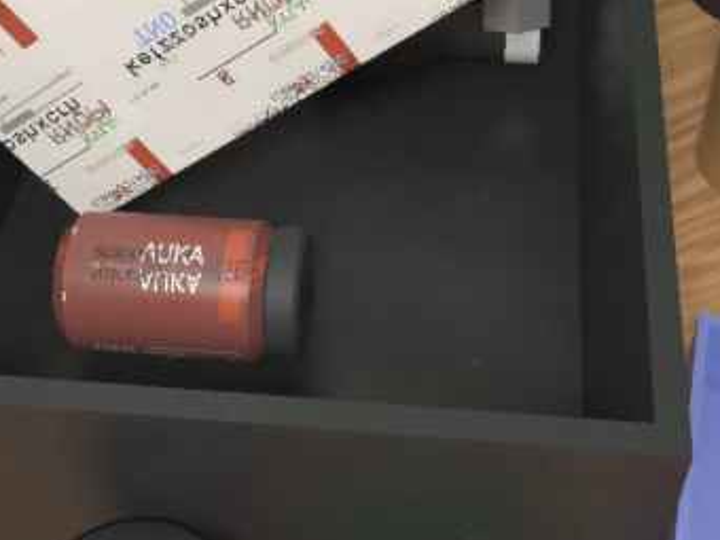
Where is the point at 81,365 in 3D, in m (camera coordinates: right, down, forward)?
(-0.124, 0.042, 0.550)

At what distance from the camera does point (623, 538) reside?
1.162 feet

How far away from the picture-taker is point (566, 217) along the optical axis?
600 millimetres

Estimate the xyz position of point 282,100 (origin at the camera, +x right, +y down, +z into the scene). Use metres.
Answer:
(-0.032, -0.070, 0.510)

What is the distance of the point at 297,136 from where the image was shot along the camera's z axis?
64.2 cm

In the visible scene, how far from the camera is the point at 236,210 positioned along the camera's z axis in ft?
1.997

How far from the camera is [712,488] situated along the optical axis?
0.501m

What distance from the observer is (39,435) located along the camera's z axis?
34.5 centimetres

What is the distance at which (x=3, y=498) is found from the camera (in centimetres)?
37.6

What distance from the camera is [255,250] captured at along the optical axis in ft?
1.673

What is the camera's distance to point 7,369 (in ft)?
1.803
